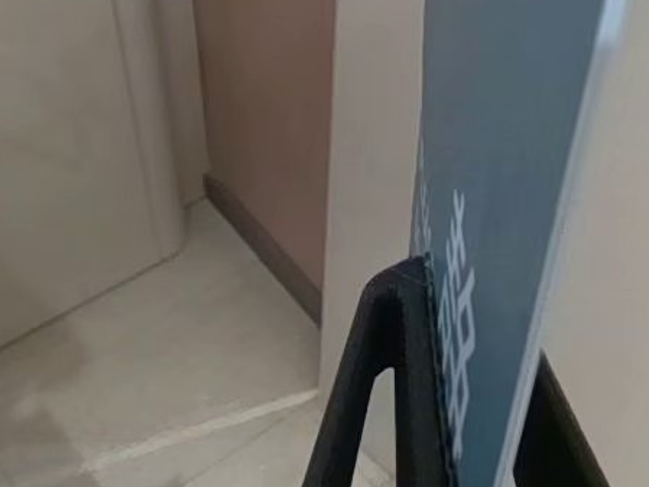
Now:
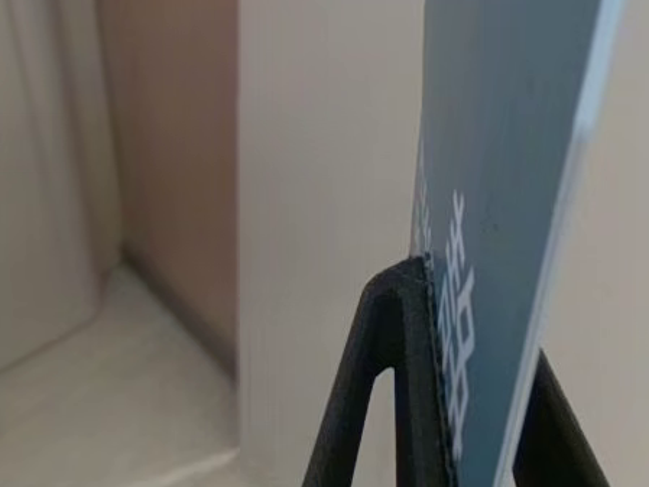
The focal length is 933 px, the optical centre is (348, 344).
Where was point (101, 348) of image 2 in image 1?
[186, 283]
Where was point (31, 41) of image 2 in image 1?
out of view
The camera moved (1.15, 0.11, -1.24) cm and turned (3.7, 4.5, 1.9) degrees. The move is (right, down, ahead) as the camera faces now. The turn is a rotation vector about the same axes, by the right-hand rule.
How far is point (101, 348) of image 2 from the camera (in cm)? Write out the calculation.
Same point in image 1: (186, 283)
Lens distortion: small
Without the rotation = (186, 283) rotated by (-3.7, -4.5, -1.9) degrees = (109, 350)
Parallax in x = 109 - 101 = 8 px, too small to triangulate
Depth: about 110.5 cm
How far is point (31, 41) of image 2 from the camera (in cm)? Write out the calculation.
Same point in image 1: out of view, so can't triangulate
Depth: about 84.0 cm
